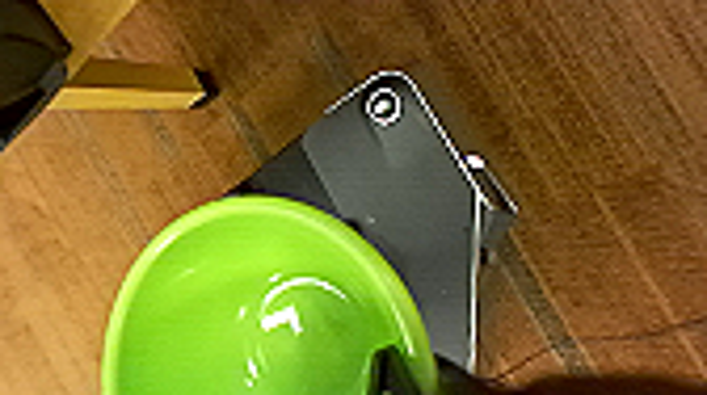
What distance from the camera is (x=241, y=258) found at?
0.15 metres

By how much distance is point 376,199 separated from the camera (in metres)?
0.63

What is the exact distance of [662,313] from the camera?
771 mm

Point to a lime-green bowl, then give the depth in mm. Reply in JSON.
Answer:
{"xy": [254, 308], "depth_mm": 158}

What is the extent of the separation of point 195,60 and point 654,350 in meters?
1.32

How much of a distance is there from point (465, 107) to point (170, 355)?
0.79 metres

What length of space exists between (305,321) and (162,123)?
4.010 feet

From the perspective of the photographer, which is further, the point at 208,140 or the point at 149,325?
the point at 208,140

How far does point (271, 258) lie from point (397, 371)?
0.222 feet

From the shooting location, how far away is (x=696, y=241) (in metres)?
0.72

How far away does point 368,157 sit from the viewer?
0.61m

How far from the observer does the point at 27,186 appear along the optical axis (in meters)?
1.58

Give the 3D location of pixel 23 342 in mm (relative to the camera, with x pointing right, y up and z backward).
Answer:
(-1690, -748, -1946)

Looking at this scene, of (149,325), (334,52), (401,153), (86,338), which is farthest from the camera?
(86,338)

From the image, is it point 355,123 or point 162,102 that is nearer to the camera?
point 355,123

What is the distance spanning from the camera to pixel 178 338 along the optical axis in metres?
0.15

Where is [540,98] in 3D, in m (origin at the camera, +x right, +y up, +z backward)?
(0.381, 0.200, -0.769)

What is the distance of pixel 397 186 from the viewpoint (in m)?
0.61

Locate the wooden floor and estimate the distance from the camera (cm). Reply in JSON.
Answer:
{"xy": [595, 111], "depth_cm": 73.9}
